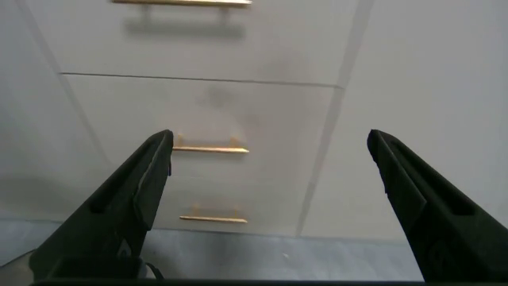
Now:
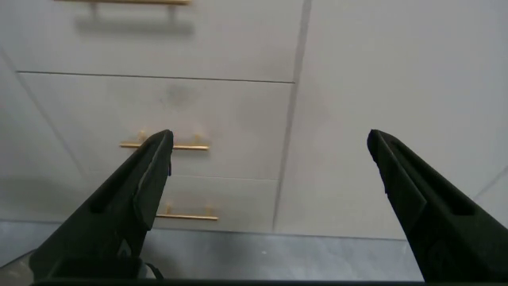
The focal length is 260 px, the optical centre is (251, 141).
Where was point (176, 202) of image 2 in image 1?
[203, 205]
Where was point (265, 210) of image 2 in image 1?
[289, 212]
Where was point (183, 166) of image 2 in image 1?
[215, 168]
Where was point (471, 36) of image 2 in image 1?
out of view
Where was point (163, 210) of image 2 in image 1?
[189, 212]
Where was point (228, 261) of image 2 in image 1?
[251, 264]
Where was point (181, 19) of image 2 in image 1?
[233, 22]
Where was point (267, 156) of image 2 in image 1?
[300, 159]
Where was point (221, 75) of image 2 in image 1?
[265, 79]
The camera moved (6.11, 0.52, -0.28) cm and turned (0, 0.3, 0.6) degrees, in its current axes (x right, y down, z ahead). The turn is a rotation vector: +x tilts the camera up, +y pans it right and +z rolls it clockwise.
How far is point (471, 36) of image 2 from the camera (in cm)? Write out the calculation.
Same point in image 1: out of view, so can't triangulate
Depth by eye ≈ 32.8 cm
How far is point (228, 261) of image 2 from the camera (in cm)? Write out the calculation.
Same point in image 1: (251, 264)
Lens distortion: small
Corrected for the turn = (251, 264) rotated by (0, -0.3, -0.6) degrees = (251, 264)
Disparity in x = 251 - 228 = 23 px
Pixels from centre = 251 - 251 = 0 px
Depth = (focal length · move right - pixels from centre · move ahead) / disparity = (260 · 6.11 - 0 · (-0.28)) / 23 = (1588.6 - 0) / 23 = 1588.6 / 23 = 69.1 cm
